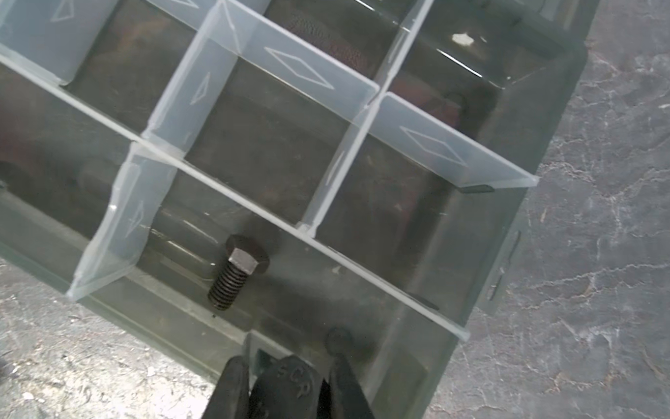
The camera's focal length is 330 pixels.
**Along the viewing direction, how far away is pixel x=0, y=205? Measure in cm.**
14.3 centimetres

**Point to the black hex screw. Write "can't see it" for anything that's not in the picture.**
x=287, y=411

